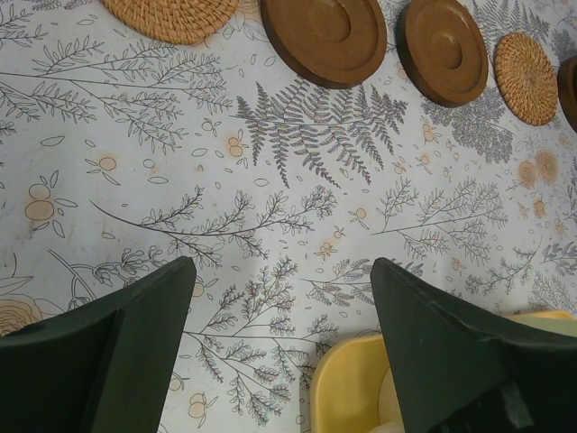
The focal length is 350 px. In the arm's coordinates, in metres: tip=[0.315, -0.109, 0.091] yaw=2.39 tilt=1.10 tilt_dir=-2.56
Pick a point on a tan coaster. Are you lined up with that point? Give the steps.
Tan coaster: pixel (526, 74)
Going straight down, the gripper lands at: (229, 271)
Error right in the picture ≈ 0.324 m
Error up in the picture ≈ 0.220 m
Picture right, in the arm's axes = (cos(yaw), sin(yaw)) = (cos(2.39), sin(2.39)) = (-0.731, 0.683)
Picture up, in the arm's axes = (-sin(yaw), cos(yaw)) = (-0.683, -0.731)
Move = error right × picture right + error up × picture up = 0.324 × (-0.731, 0.683) + 0.220 × (-0.683, -0.731) = (-0.387, 0.060) m
Target = tip + move = (0.315, -0.109) + (-0.387, 0.060) = (-0.072, -0.049) m
Distance to move = √((-0.387)² + 0.060²) = 0.392 m
Lined up (within 0.02 m)? 0.392 ≥ 0.02, so no
